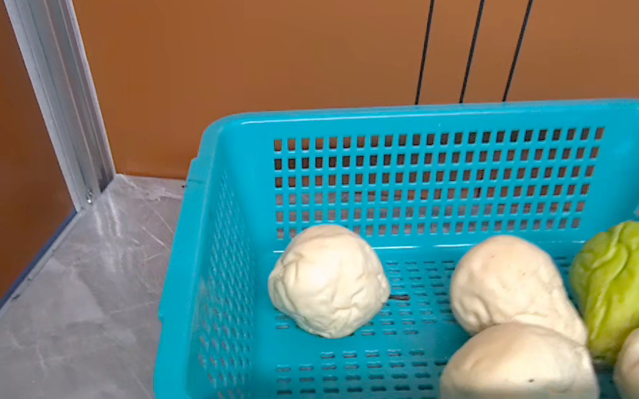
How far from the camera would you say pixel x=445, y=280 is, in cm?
39.3 centimetres

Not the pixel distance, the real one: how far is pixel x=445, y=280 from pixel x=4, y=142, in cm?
38.4 centimetres

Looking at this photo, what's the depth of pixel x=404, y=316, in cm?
35.8 centimetres

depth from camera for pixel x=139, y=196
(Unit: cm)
49.0 centimetres

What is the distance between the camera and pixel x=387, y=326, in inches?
13.8 inches

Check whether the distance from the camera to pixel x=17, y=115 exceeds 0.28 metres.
Yes

